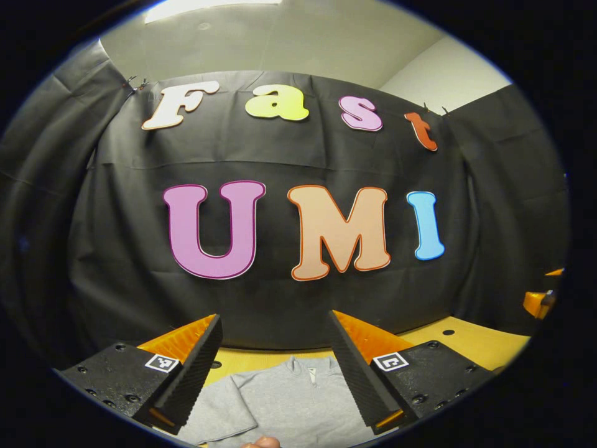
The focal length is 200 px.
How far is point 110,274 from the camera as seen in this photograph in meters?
0.401

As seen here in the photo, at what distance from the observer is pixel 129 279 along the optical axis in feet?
1.421

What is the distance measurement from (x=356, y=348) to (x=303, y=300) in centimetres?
50.3

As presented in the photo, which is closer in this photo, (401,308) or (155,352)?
(155,352)

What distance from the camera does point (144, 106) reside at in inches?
19.04

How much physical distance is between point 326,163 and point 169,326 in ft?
2.641

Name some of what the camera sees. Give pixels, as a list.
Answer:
- person [261, 442]

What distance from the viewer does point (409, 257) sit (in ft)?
1.929

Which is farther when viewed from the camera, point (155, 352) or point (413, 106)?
point (413, 106)

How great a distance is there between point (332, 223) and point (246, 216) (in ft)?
0.799

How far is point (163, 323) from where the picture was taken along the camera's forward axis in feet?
1.522

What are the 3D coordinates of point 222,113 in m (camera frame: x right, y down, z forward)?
(-0.250, -0.438, 0.553)

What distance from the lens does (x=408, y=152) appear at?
662mm

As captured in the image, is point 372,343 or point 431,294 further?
point 431,294

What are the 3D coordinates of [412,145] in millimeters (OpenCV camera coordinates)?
(488, -368, 674)

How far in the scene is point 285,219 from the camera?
1.814ft

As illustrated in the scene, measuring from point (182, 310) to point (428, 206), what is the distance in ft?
3.046

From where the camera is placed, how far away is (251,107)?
576 millimetres
